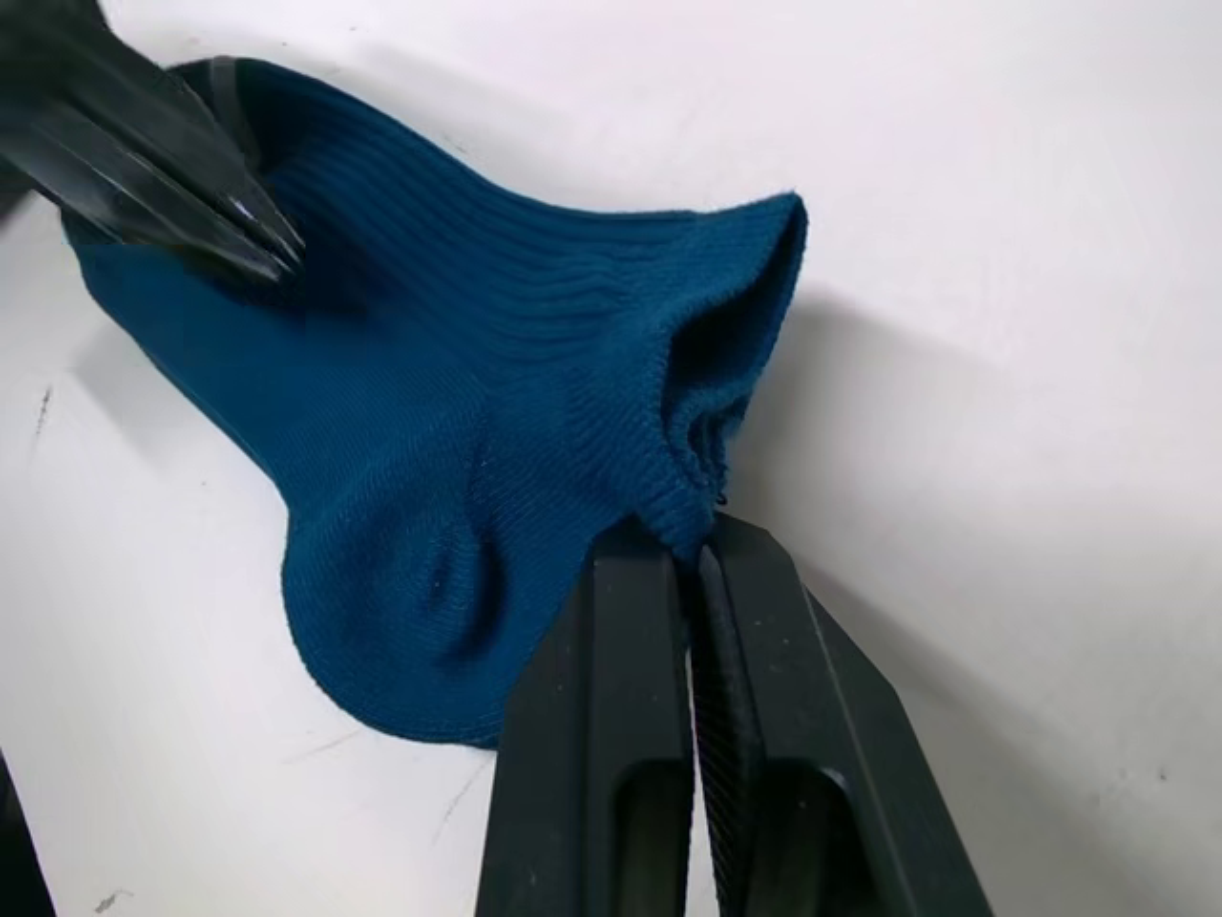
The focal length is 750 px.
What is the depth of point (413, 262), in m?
0.16
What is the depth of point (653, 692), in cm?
6.3
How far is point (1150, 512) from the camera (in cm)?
10.5
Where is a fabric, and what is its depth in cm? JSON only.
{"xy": [493, 373], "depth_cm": 13.9}
